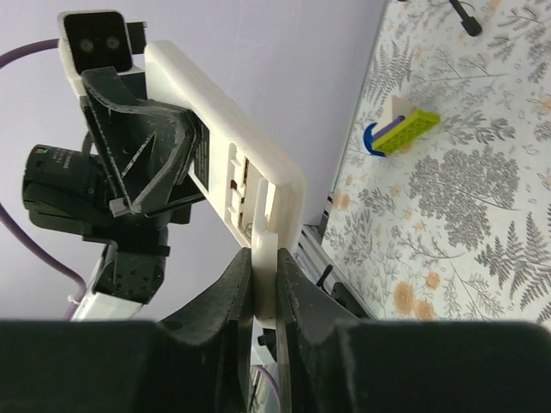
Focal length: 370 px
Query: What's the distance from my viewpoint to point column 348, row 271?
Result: 60.2 cm
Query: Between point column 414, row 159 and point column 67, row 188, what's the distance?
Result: 39.4 cm
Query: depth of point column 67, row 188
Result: 27.9 cm
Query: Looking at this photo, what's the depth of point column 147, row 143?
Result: 20.2 cm
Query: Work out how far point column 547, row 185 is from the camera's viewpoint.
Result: 31.0 cm
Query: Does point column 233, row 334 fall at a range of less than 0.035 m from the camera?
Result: no
